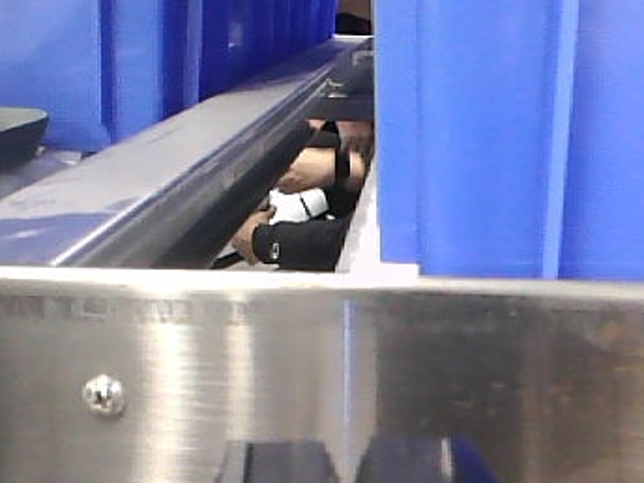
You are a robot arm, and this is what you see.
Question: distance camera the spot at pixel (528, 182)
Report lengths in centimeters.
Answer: Approx. 20.9 centimeters.

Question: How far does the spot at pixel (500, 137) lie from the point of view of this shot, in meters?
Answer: Approx. 0.210 meters.

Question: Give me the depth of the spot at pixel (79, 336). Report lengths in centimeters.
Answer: Approx. 20.1 centimeters.

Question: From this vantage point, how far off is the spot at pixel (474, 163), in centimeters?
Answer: Approx. 21.1 centimeters.

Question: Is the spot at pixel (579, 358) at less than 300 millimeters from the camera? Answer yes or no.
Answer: Yes.

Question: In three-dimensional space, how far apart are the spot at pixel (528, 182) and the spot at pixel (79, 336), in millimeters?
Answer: Approx. 105 millimeters.

